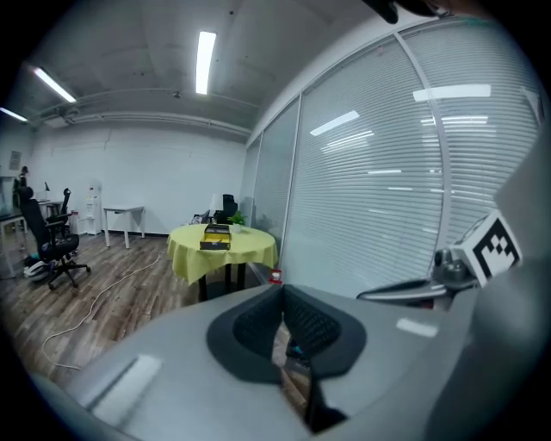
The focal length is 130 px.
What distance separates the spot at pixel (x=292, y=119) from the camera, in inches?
49.3 inches.

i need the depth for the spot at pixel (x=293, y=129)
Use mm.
1231 millimeters.

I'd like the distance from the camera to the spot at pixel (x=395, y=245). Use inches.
18.1 inches.

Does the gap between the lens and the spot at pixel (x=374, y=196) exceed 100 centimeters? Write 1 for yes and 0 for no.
0

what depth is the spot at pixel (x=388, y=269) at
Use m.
0.471 meters.

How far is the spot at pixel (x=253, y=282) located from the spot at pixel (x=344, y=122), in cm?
191.5 centimeters.

